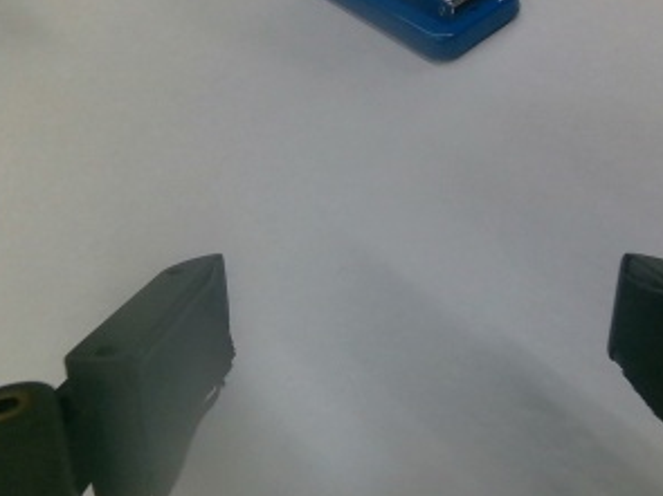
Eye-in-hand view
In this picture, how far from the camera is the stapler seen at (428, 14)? about 190 mm
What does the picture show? A robot gripper's two dark jaws are open over a plain white surface, with part of a blue stapler-like object at the top edge.
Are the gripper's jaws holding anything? No, nothing is between them.
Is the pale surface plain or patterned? Plain, with soft shadows.
